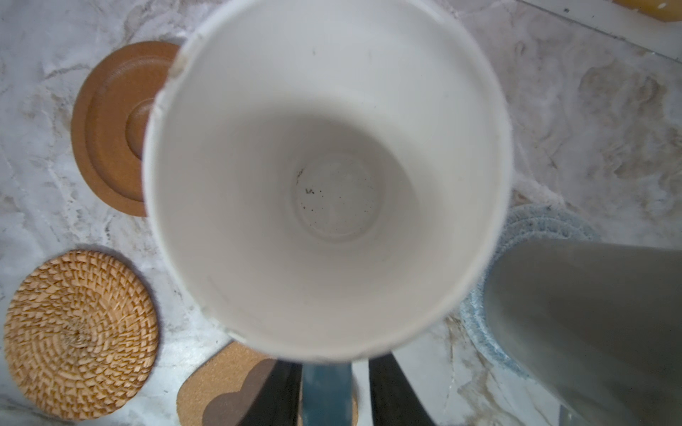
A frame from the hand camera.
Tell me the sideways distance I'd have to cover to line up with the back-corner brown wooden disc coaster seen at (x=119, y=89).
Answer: left by 14.7 centimetres
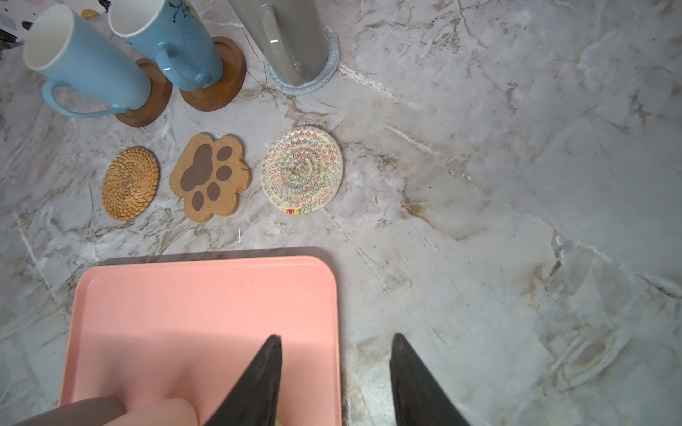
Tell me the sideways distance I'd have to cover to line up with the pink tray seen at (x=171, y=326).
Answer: left by 21.0 centimetres
